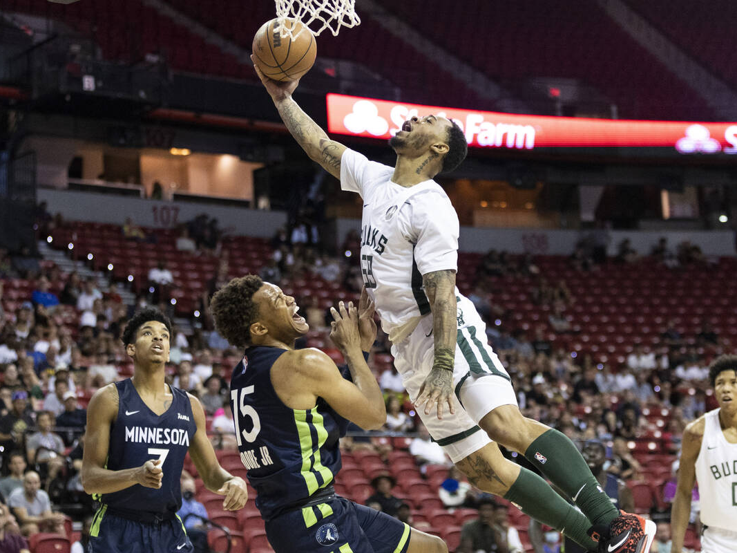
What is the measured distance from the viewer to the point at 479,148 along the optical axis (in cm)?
2342

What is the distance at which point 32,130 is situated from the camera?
21.0 metres

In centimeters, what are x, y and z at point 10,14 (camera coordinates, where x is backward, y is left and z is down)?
(-1949, 695, -508)

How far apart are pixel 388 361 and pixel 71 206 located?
27.5 feet

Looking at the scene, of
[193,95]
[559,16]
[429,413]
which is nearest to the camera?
[429,413]

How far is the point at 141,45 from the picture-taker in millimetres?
21042

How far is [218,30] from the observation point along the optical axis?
23184 millimetres

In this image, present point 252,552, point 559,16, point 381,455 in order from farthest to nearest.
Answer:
point 559,16, point 381,455, point 252,552

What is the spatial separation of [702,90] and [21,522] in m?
22.5

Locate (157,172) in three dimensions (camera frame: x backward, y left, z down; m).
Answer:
(-24.17, 5.09, -2.50)

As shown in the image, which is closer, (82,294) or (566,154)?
(82,294)

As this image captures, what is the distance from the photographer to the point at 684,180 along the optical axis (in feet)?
84.9

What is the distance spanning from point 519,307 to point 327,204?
19.6 ft

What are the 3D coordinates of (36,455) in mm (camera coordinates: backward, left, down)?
(-9247, 3061, 1651)

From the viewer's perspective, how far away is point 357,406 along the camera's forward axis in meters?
3.92

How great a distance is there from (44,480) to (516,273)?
14916 mm

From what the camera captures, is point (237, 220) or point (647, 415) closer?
point (647, 415)

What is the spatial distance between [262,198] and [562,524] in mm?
20499

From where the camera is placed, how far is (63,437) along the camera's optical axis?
993 centimetres

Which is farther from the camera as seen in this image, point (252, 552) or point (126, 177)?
point (126, 177)

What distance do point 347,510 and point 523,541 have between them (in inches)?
238

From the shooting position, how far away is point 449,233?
171 inches

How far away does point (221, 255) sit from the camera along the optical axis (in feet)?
63.6
